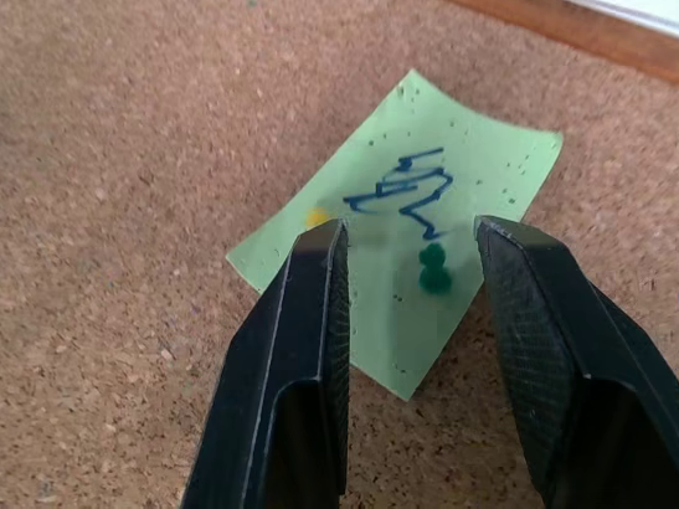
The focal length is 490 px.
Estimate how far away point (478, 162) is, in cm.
13.8
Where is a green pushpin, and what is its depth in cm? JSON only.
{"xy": [432, 270], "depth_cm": 12.2}
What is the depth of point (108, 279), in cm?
12.4
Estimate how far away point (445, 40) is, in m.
0.166
